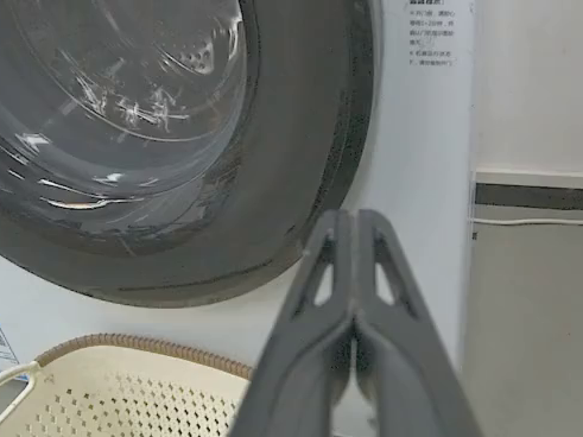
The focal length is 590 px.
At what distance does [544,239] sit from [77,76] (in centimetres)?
74.3

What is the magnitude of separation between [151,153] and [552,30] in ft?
2.097

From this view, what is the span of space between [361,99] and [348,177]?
0.059 meters

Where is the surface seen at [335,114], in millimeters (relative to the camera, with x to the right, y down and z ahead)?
(29, -67, 375)

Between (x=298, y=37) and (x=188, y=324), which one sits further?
(x=188, y=324)

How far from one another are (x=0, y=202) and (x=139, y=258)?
14.5 cm

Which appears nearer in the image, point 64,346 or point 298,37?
point 298,37

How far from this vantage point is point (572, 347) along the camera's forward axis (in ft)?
2.418

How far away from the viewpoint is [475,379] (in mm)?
722

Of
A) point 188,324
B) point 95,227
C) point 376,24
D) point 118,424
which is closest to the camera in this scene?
point 376,24

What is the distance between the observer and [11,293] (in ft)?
2.216

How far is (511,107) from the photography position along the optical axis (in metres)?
0.919

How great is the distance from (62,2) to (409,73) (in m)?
0.301

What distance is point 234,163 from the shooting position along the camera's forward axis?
443 millimetres

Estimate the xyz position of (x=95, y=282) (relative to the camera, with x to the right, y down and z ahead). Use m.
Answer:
(-0.176, 0.057, 0.544)

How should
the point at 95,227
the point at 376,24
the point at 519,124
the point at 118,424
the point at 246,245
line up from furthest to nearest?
the point at 519,124 > the point at 118,424 > the point at 95,227 > the point at 246,245 > the point at 376,24

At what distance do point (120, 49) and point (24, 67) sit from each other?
0.374ft

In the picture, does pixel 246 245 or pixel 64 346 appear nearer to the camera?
pixel 246 245

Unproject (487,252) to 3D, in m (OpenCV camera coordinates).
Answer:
(0.315, 0.055, 0.918)

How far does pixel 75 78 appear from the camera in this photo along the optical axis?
0.535 meters

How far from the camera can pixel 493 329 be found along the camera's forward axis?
0.786 meters

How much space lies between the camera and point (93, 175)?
1.842 feet

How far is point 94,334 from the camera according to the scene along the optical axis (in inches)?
26.39
